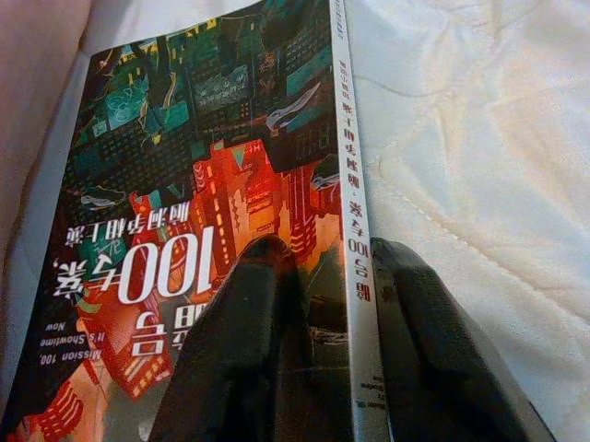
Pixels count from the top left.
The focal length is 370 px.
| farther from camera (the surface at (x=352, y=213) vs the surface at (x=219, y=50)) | the surface at (x=219, y=50) |
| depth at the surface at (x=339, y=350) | 8cm |
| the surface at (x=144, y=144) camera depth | 16cm |
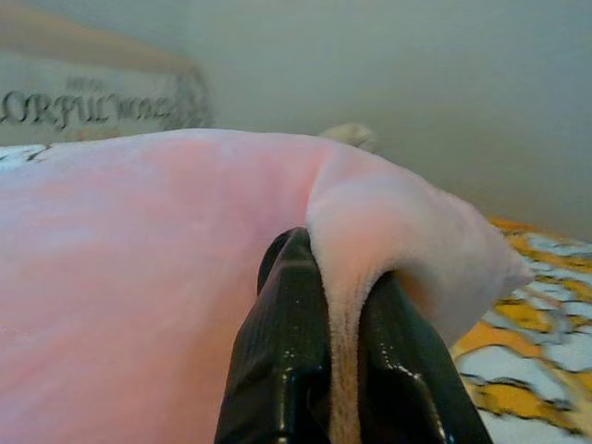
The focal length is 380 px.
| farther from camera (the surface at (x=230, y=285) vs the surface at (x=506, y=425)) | the surface at (x=506, y=425) |
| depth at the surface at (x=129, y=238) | 11cm |
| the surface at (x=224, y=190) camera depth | 13cm |
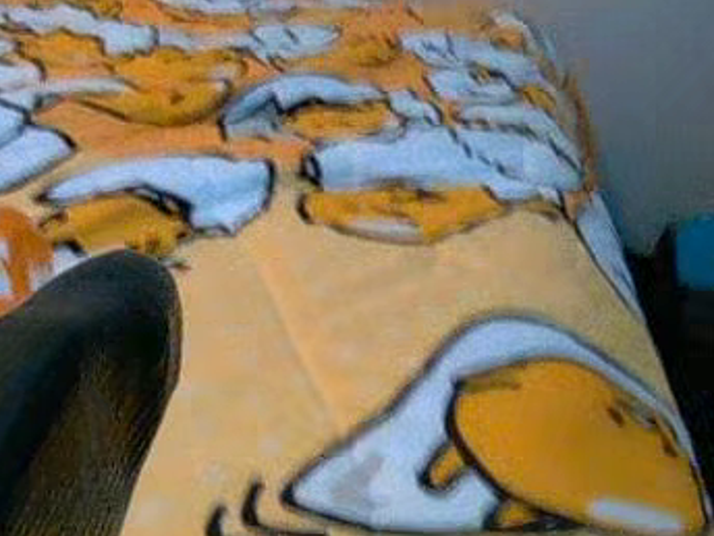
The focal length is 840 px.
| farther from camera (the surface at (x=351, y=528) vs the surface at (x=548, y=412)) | the surface at (x=548, y=412) |
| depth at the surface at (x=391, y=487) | 34cm |
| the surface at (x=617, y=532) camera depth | 33cm |
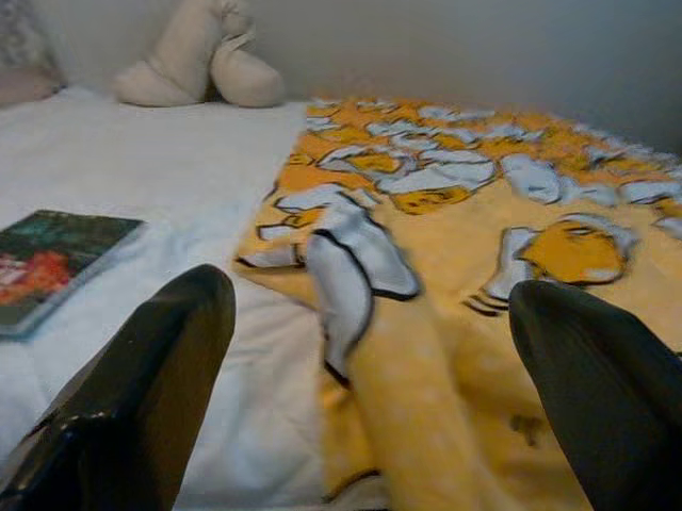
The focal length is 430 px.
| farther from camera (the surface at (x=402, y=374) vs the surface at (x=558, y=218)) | the surface at (x=558, y=218) |
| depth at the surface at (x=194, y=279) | 9cm |
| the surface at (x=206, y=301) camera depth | 8cm |
